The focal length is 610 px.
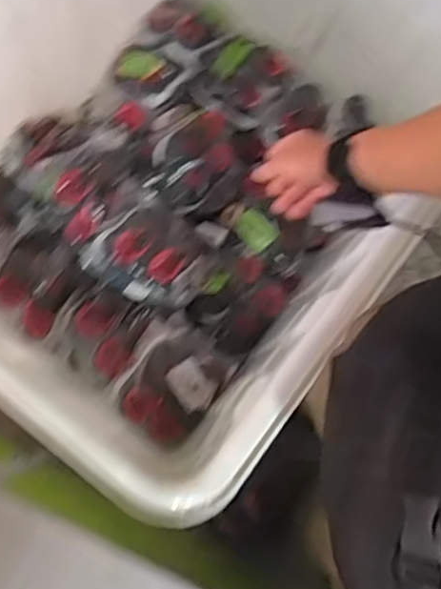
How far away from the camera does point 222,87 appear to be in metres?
1.287

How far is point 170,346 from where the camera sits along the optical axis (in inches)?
39.08

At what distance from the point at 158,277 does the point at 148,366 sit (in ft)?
0.607

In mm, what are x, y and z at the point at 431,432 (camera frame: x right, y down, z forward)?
(134, 87, 413)

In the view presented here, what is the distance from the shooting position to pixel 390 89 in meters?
1.318

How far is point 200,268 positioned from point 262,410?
45.1 cm

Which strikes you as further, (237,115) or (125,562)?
(237,115)

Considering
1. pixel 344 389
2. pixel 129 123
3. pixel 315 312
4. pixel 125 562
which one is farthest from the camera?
pixel 129 123

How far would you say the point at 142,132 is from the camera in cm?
121.6

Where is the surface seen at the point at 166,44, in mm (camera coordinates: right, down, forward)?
(-112, -514, 1226)

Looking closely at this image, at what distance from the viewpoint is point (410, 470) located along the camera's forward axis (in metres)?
0.426

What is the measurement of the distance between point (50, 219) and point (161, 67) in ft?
1.317

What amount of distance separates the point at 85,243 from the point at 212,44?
0.556 metres

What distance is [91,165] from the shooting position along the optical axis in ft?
3.697

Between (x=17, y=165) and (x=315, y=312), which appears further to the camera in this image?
(x=17, y=165)

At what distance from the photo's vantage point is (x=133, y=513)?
28.53 inches

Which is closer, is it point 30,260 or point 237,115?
point 30,260

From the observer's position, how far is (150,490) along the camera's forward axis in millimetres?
735

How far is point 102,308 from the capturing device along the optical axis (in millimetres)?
1080

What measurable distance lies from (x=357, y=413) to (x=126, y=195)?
0.741 m

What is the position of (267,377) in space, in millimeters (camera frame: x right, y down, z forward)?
(57, 105, 799)

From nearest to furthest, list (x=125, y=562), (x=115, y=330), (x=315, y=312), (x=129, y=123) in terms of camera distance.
(x=125, y=562)
(x=315, y=312)
(x=115, y=330)
(x=129, y=123)

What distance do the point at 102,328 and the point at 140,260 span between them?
0.453 feet
